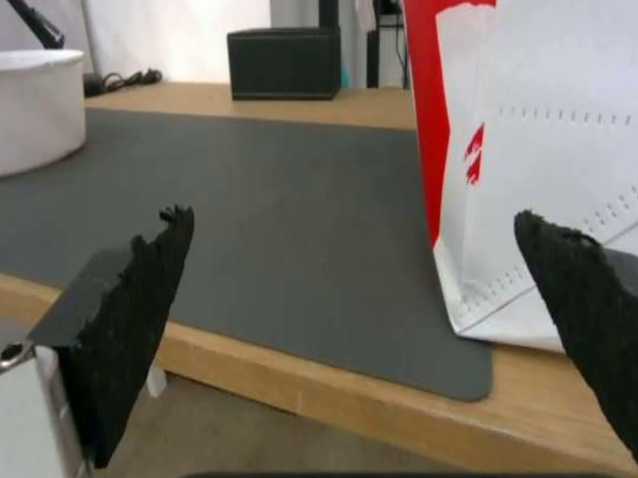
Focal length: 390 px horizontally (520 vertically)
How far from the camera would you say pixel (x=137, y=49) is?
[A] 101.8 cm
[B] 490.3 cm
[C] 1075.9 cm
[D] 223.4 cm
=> [A]
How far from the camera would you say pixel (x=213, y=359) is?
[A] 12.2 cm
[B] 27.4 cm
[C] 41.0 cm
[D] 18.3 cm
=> [B]
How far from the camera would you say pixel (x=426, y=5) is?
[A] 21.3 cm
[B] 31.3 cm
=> [A]
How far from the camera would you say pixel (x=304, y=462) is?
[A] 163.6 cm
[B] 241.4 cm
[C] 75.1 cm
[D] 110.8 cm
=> [D]
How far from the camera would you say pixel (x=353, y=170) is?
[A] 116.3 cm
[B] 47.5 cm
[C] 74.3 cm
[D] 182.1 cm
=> [B]
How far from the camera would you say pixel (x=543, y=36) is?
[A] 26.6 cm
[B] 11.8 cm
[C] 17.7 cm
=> [C]
